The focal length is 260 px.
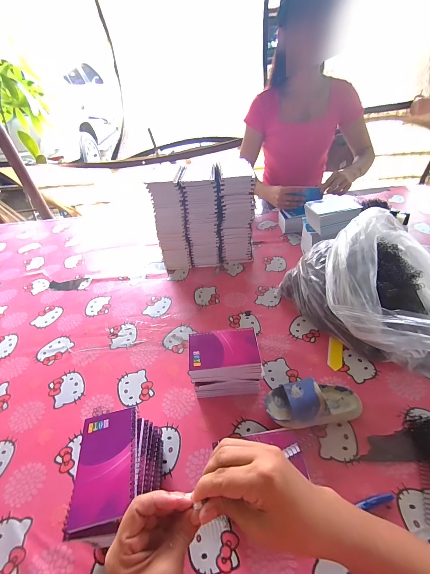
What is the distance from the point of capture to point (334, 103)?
1.039m

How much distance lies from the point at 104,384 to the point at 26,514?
0.753 feet

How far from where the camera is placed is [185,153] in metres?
1.710

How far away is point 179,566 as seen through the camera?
0.224 metres

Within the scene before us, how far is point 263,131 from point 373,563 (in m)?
1.256

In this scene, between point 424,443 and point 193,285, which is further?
point 193,285

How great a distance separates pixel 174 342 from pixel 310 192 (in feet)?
2.370

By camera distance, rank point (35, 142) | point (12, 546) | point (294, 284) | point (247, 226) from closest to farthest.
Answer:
point (12, 546), point (294, 284), point (247, 226), point (35, 142)

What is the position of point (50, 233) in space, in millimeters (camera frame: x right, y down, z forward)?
(-721, -233, 1144)

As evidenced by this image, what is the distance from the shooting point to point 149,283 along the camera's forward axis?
83.2cm

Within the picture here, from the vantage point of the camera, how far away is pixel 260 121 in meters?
1.084

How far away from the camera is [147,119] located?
155.3 centimetres

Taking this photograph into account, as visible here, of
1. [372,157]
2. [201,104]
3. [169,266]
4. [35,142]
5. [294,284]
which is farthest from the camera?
[35,142]

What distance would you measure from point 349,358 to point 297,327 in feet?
0.431

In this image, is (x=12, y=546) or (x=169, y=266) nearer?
(x=12, y=546)

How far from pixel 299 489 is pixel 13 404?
630mm

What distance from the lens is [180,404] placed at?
538 millimetres

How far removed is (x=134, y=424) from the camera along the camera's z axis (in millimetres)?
393

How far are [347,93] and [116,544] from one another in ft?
4.570

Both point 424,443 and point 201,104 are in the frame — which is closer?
point 424,443

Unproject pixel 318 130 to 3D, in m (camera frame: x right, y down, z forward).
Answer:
(0.436, -0.659, 1.098)

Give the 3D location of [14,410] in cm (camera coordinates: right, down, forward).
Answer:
(-43.2, 26.5, 56.1)

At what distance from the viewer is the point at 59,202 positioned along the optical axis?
1.802m
